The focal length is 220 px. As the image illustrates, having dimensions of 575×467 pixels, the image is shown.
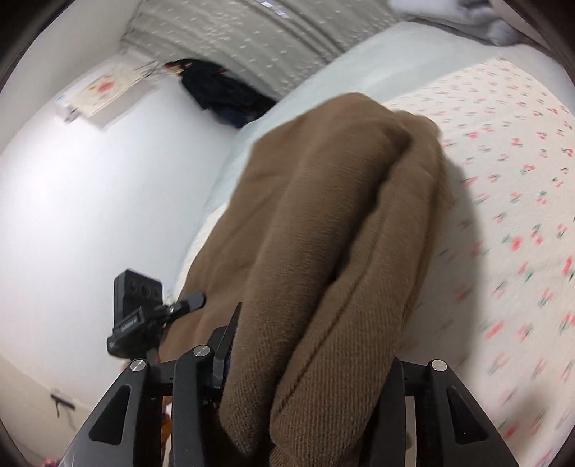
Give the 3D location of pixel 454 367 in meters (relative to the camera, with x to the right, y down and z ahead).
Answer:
(0.128, 0.091, 0.119)

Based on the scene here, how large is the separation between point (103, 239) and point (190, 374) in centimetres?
163.2

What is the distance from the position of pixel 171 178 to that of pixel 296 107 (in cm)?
125.1

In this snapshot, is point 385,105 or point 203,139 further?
point 203,139

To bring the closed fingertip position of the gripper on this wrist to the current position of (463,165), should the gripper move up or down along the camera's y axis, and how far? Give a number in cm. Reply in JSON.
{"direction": "up", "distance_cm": 13.2}

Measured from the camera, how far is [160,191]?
1473 millimetres

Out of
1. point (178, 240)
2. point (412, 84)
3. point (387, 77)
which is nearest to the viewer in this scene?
point (412, 84)

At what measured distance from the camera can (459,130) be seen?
19.6 centimetres

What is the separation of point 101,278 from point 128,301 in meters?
1.39

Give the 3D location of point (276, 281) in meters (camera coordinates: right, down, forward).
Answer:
(-0.005, 0.012, 0.083)

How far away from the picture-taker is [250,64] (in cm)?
156.9

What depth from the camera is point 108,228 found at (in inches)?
45.69

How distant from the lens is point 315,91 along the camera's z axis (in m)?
0.73

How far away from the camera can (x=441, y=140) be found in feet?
0.70

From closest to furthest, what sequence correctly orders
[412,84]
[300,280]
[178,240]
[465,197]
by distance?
[300,280] → [465,197] → [412,84] → [178,240]

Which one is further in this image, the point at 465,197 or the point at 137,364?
the point at 465,197

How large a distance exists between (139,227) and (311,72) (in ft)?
6.62

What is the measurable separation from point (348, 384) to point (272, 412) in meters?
0.03

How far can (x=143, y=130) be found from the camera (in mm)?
1414

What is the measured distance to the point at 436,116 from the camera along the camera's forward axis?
0.24 meters

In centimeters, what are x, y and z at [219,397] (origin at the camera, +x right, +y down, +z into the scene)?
(-2.7, 5.6, 6.9)

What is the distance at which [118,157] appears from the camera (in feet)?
4.11

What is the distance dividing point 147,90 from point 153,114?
37.8 cm

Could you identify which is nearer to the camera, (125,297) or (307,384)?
(307,384)

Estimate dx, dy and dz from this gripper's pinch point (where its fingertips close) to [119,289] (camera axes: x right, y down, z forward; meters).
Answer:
(-0.189, 0.006, 0.061)

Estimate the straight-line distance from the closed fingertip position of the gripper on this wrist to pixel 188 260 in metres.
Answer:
0.78

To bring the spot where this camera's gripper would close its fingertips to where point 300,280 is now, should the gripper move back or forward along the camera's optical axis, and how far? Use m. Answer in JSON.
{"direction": "back", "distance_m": 0.048}
